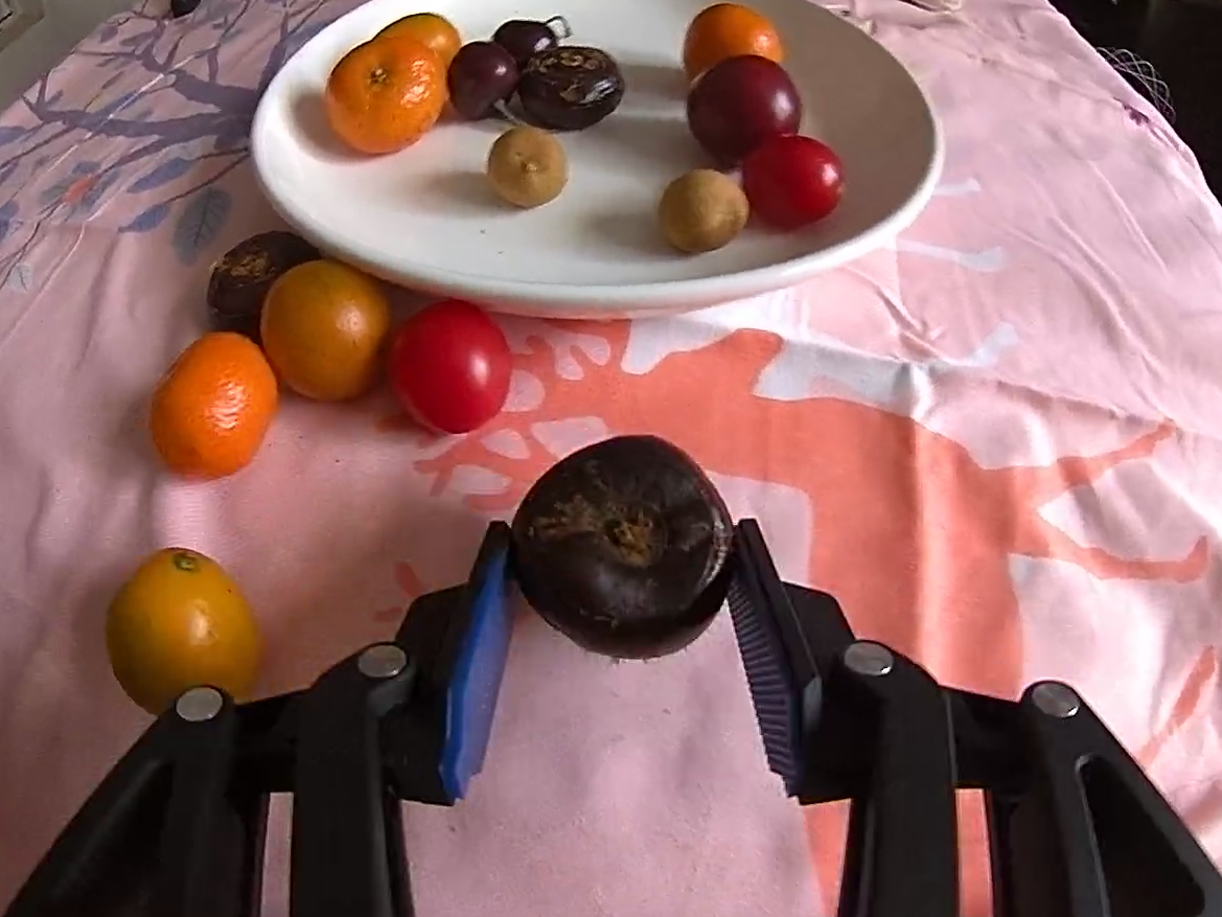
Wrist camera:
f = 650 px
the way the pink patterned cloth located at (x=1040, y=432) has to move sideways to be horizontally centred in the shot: left.
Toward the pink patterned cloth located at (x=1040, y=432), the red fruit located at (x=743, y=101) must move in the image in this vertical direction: down.
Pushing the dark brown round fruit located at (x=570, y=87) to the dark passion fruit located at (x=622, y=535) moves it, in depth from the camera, closer
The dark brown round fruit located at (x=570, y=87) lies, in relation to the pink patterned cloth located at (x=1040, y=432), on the left side of it in the image.
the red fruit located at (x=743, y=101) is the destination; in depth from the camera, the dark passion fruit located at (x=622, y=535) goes farther
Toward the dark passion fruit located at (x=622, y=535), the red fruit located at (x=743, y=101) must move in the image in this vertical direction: down.
